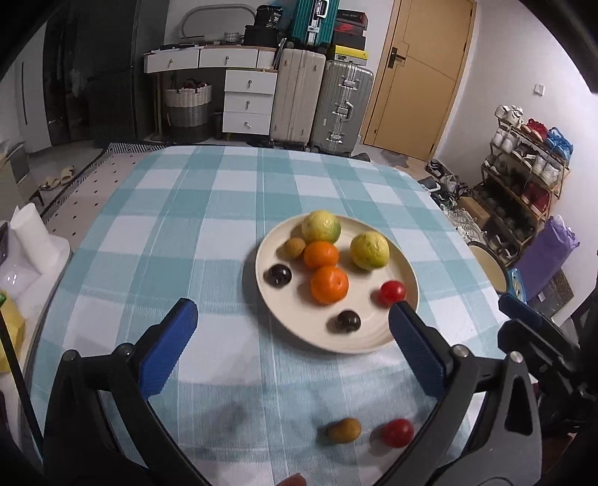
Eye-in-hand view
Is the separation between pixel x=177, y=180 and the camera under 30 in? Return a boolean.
True
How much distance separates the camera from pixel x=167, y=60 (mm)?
Looks like 1047 mm.
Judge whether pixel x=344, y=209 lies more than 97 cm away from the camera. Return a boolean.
False
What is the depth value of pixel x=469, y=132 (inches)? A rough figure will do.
I'd say 64 in.
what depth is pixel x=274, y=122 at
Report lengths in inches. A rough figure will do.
Close to 59 in.
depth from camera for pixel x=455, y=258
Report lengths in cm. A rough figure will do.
Depth: 35 cm.
